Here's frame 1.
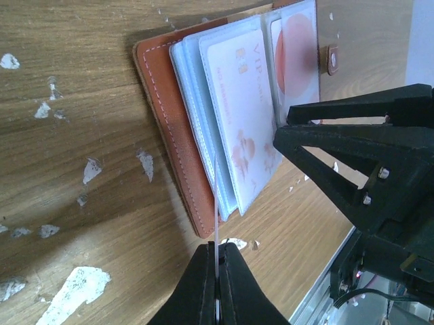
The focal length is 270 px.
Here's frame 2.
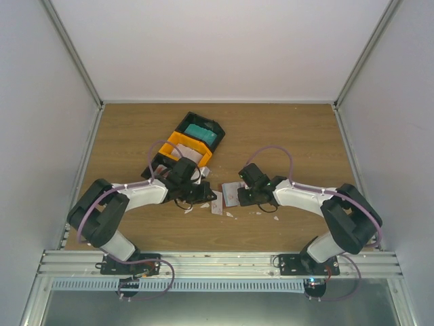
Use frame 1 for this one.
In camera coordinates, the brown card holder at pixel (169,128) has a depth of 4.6 in.
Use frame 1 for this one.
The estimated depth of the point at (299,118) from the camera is 7.2 in.
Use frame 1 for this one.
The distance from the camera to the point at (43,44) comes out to 3.3 in.
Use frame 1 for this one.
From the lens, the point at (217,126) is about 5.1 in away.
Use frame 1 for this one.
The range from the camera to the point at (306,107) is 6.9 in.
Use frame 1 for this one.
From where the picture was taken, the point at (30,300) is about 3.6 in away.
